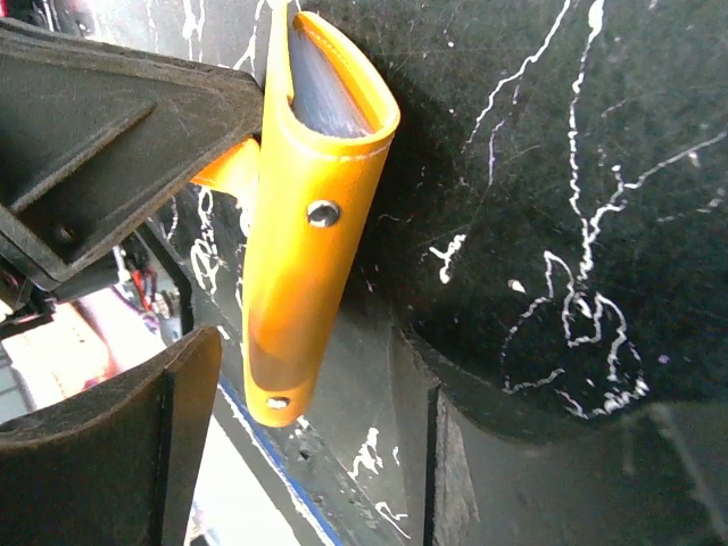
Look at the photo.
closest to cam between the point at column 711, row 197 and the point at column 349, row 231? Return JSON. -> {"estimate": "point at column 711, row 197"}
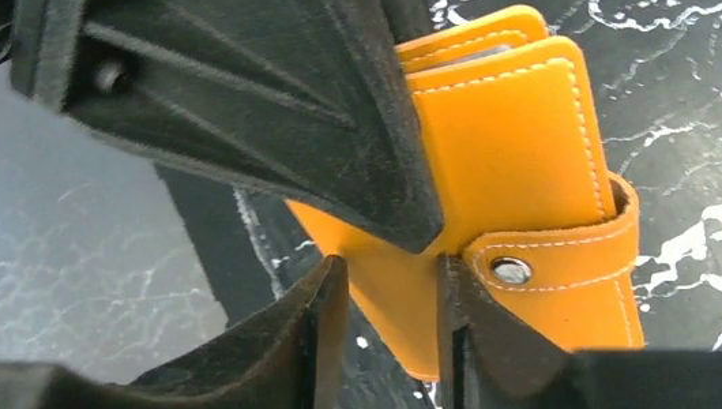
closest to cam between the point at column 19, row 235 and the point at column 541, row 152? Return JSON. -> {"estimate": "point at column 541, row 152"}
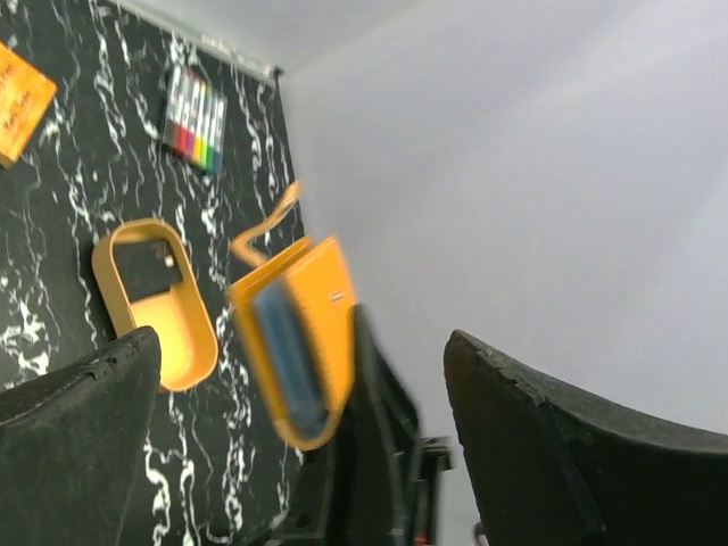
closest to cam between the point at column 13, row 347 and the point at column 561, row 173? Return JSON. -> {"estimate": "point at column 13, row 347"}
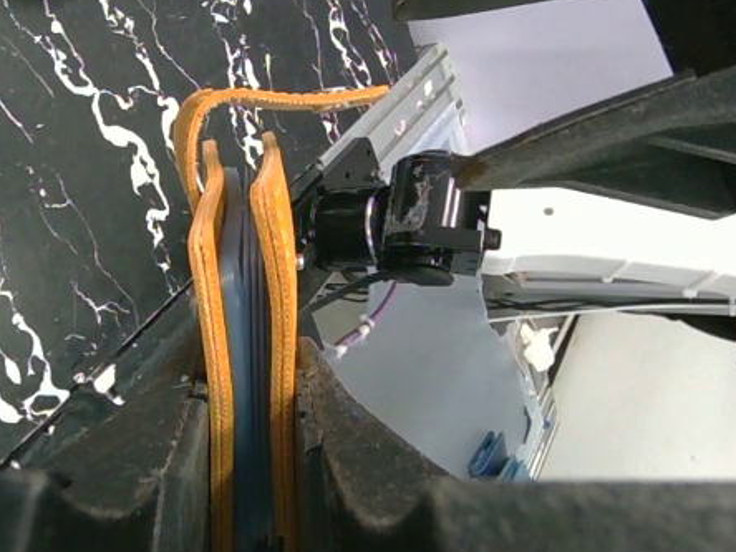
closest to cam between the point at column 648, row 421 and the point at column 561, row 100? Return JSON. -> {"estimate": "point at column 561, row 100"}
